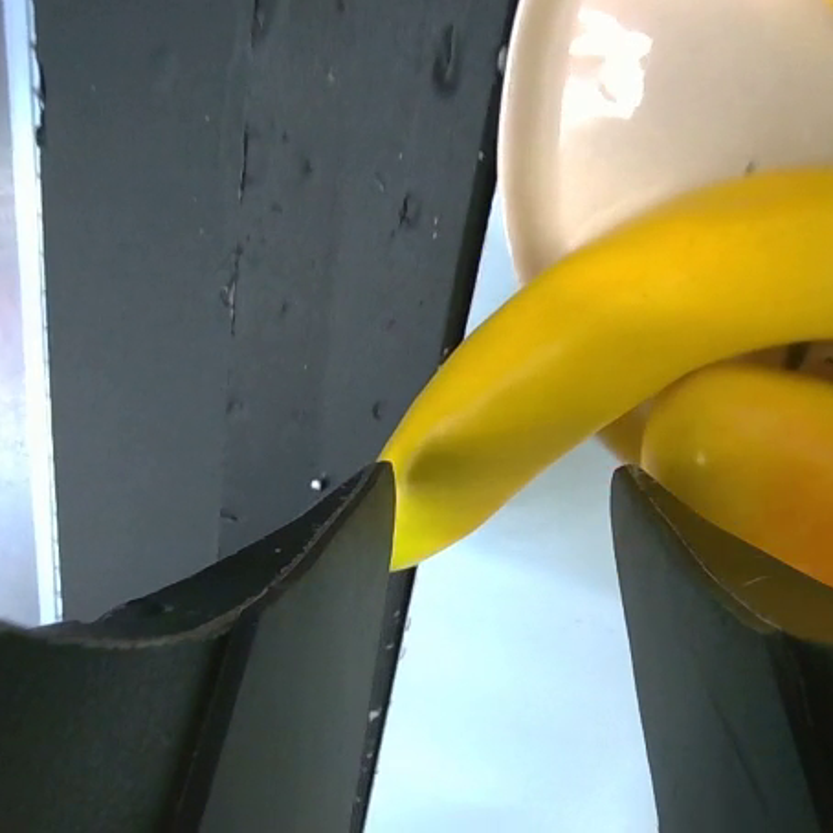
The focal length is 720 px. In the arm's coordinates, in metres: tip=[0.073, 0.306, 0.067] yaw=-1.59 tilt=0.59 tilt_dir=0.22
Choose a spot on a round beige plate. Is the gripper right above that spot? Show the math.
Round beige plate: pixel (668, 72)
Where the gripper would land: (503, 473)
Gap right in the image ≈ 0.031 m
Gap up in the image ≈ 0.082 m
Image right, in the arm's axes = (cos(yaw), sin(yaw)) = (cos(-1.59), sin(-1.59)) = (-0.019, -1.000)
Image up, in the arm's axes = (-sin(yaw), cos(yaw)) = (1.000, -0.019)
Move = gap right × image right + gap up × image up = 0.031 × (-0.019, -1.000) + 0.082 × (1.000, -0.019) = (0.081, -0.033) m
Target = tip + move = (0.073, 0.306) + (0.081, -0.033) = (0.154, 0.273) m
Length of the move = √(0.081² + (-0.033)²) = 0.087 m
Lined up (within 0.02 m)? 0.087 ≥ 0.02, so no
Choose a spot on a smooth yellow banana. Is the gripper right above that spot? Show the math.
Smooth yellow banana: pixel (782, 255)
Where the gripper would land: (503, 473)
Gap right in the image ≈ 0.051 m
Gap up in the image ≈ 0.047 m
Image right, in the arm's axes = (cos(yaw), sin(yaw)) = (cos(-1.59), sin(-1.59)) = (-0.019, -1.000)
Image up, in the arm's axes = (-sin(yaw), cos(yaw)) = (1.000, -0.019)
Move = gap right × image right + gap up × image up = 0.051 × (-0.019, -1.000) + 0.047 × (1.000, -0.019) = (0.046, -0.052) m
Target = tip + move = (0.073, 0.306) + (0.046, -0.052) = (0.119, 0.254) m
Length of the move = √(0.046² + (-0.052)²) = 0.069 m
Lined up (within 0.02 m)? 0.069 ≥ 0.02, so no
